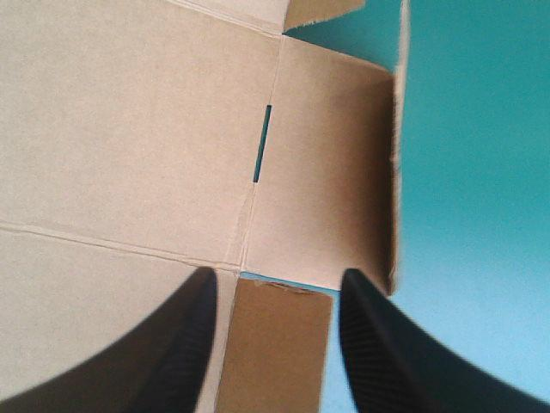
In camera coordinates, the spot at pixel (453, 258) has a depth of 0.33 m.
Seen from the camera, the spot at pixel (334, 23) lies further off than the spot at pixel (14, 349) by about 0.11 m.
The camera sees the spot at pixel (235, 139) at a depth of 0.29 m.
